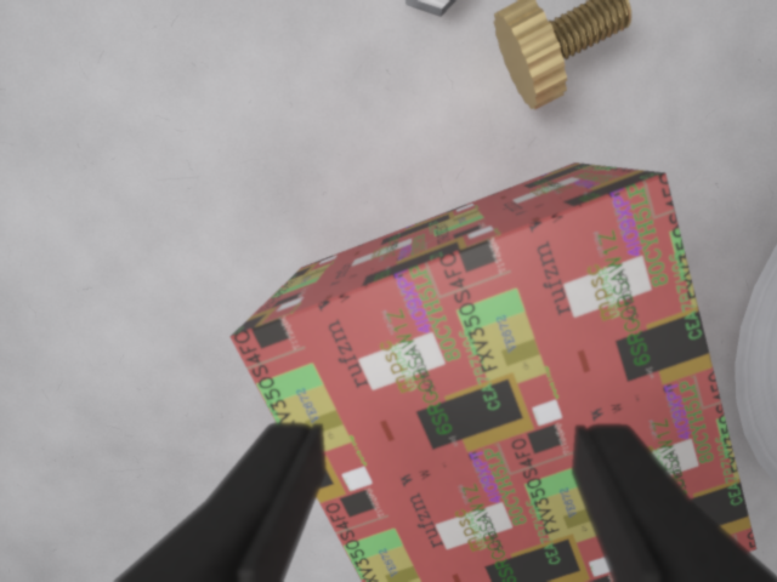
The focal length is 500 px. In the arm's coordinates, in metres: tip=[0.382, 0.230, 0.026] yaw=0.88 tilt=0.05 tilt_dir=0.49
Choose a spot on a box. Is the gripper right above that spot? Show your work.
Box: at (498, 377)
Going straight down, the gripper lands at: (441, 349)
Offset right in the picture ≈ 0.018 m
Offset up in the picture ≈ -0.010 m
Picture right, in the arm's axes = (cos(yaw), sin(yaw)) = (cos(0.88), sin(0.88)) = (0.637, 0.771)
Picture up, in the arm's axes = (-sin(yaw), cos(yaw)) = (-0.771, 0.637)
Move = offset right * picture right + offset up * picture up = 0.018 * (0.637, 0.771) + (-0.010) * (-0.771, 0.637) = (0.019, 0.008) m
Goal = tip + move = (0.382, 0.230) + (0.019, 0.008) = (0.401, 0.238) m
Length of the move = sqrt(0.019^2 + 0.008^2) = 0.021 m
Lined up (within 0.02 m)? 0.021 >= 0.02, so no
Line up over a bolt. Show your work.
Bolt: at (540, 47)
Going straight down, the gripper lands at: (441, 349)
Offset right in the picture ≈ 0.036 m
Offset up in the picture ≈ 0.091 m
Picture right, in the arm's axes = (cos(yaw), sin(yaw)) = (cos(0.88), sin(0.88)) = (0.637, 0.771)
Picture up, in the arm's axes = (-sin(yaw), cos(yaw)) = (-0.771, 0.637)
Move = offset right * picture right + offset up * picture up = 0.036 * (0.637, 0.771) + 0.091 * (-0.771, 0.637) = (-0.047, 0.086) m
Goal = tip + move = (0.382, 0.230) + (-0.047, 0.086) = (0.335, 0.316) m
Length of the move = sqrt((-0.047)^2 + 0.086^2) = 0.098 m
Lined up before moving (within 0.02 m)? 0.098 >= 0.02, so no
